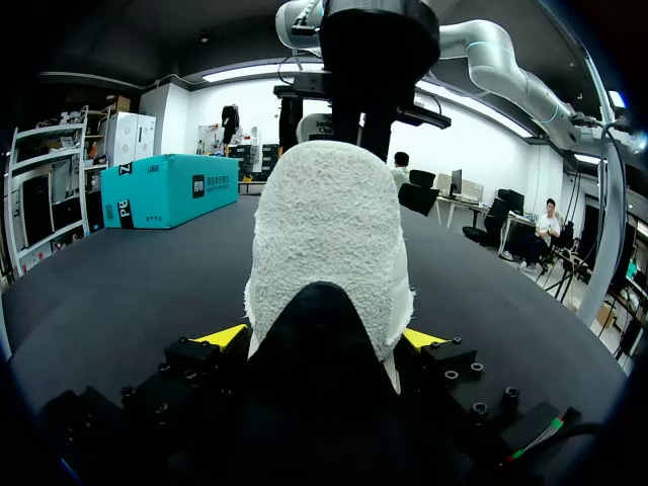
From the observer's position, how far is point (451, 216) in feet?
9.084

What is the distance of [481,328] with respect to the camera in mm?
147

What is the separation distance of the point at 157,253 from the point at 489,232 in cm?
331.4

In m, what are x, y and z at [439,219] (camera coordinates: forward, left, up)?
(2.909, -1.812, 0.451)

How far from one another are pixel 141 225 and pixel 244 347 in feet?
1.525

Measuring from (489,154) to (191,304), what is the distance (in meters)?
4.524

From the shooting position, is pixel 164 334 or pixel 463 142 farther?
pixel 463 142

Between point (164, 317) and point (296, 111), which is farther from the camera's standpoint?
point (296, 111)

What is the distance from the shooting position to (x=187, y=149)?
2885 mm

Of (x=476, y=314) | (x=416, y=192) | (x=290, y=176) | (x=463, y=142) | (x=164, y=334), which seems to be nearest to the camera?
(x=290, y=176)

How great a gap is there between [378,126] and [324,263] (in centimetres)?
11.9

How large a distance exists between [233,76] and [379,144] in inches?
141.09

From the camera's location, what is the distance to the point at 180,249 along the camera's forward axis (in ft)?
0.890

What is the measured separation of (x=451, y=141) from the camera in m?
2.770

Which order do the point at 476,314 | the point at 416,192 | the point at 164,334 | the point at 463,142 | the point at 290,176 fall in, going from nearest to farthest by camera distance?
the point at 290,176, the point at 164,334, the point at 476,314, the point at 416,192, the point at 463,142

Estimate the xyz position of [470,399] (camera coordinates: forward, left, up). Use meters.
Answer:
(0.039, -0.043, -0.044)

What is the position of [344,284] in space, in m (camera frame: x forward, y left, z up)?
(0.073, -0.008, -0.012)

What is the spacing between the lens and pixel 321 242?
7.4 cm

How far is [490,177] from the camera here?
9.573 ft

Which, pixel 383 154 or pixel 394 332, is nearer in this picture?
pixel 394 332

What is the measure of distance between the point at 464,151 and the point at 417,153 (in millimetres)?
971

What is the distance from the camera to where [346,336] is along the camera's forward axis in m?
0.067

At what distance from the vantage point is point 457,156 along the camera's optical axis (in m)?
2.849
